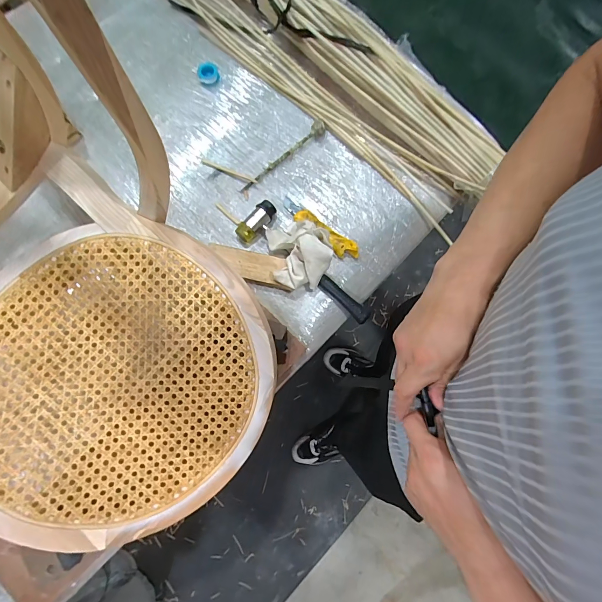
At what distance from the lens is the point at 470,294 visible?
0.328 m

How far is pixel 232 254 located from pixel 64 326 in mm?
270

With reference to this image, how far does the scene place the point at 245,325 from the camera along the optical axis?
484 mm

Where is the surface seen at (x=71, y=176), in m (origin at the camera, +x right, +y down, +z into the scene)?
(-0.331, -0.180, 0.476)

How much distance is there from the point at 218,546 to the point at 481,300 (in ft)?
4.270

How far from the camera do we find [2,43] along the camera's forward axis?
0.373 metres

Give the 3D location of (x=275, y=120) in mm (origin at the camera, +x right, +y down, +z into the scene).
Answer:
(-51, -362, 660)

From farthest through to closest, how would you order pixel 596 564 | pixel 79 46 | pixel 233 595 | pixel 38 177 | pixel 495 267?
pixel 233 595
pixel 38 177
pixel 495 267
pixel 79 46
pixel 596 564

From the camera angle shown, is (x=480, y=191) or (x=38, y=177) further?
(x=480, y=191)

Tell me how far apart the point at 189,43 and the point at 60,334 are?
2.127 feet

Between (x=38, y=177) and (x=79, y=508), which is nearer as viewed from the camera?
(x=79, y=508)

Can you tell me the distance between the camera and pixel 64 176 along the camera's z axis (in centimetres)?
47.7

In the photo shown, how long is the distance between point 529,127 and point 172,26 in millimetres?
756

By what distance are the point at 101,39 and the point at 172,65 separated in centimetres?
51.5

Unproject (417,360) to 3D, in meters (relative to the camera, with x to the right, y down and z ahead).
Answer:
(0.117, 0.060, 0.331)

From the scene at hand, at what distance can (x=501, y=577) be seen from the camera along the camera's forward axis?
0.262 metres

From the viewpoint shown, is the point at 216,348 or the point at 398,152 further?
the point at 398,152

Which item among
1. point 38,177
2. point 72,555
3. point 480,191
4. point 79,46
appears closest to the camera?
point 79,46

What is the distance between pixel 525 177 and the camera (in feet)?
1.042

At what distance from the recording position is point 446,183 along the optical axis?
0.626m

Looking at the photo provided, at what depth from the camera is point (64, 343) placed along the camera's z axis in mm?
469

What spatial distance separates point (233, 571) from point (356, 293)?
1.159 m

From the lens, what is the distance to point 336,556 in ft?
3.858
